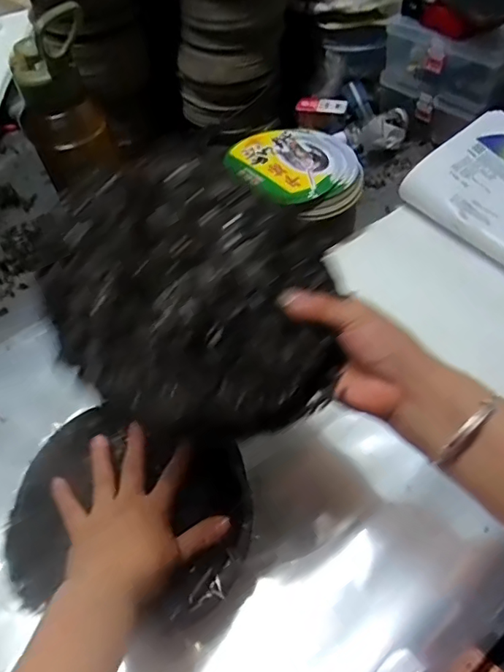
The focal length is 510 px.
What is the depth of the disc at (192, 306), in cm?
34.2
